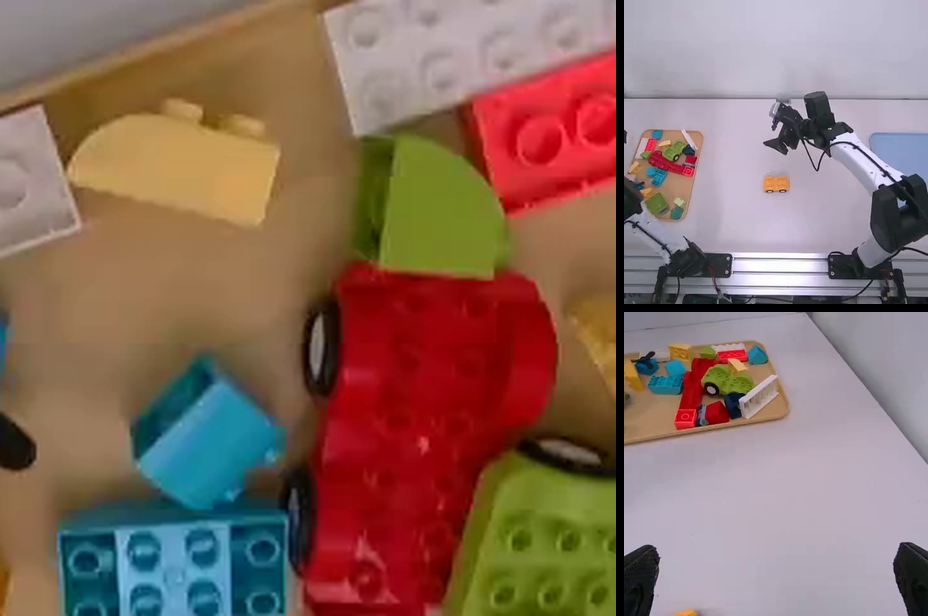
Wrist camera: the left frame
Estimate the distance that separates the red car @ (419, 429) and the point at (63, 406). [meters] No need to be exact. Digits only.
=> 0.10
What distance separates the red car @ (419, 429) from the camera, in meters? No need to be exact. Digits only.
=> 0.28
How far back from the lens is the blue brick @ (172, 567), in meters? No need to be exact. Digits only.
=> 0.27
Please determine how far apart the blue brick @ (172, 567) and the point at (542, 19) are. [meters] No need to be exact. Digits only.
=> 0.17
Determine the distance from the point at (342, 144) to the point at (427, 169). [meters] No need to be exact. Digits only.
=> 0.03
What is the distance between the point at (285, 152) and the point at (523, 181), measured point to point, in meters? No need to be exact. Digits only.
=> 0.06
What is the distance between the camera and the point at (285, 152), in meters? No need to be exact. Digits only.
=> 0.28
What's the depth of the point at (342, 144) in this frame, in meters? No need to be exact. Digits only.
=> 0.28
